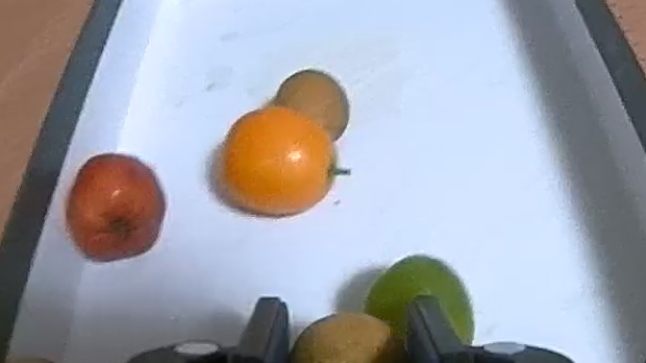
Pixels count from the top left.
> Is the width of the red fruit near column 113, row 212 greater than 50 mm? Answer in JSON.
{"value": false}
> Given that the red fruit near column 113, row 212 won't move, must the green fruit near column 420, row 268 go left or right to reach it? Answer in JSON.
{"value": "left"}
